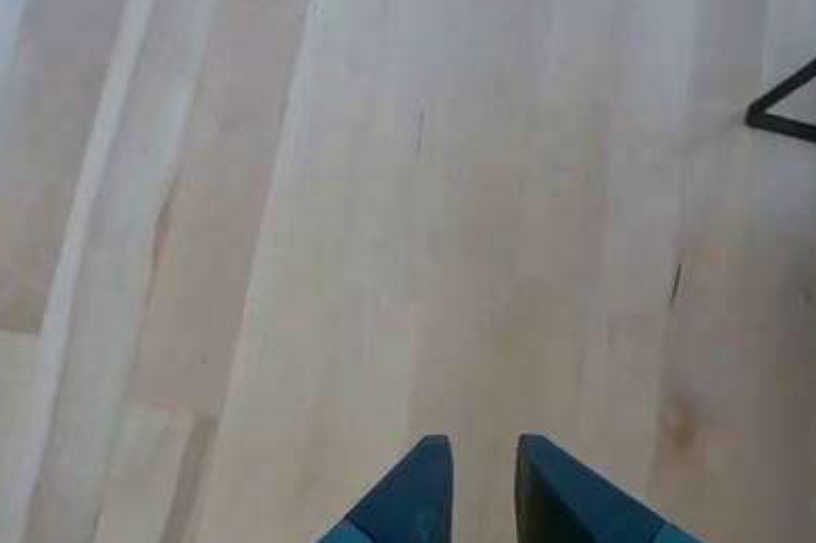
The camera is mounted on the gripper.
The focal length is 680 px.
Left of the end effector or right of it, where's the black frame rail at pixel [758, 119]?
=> Pretty sure it's right.
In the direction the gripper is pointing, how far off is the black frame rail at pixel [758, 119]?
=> I'd say 35.0 centimeters.
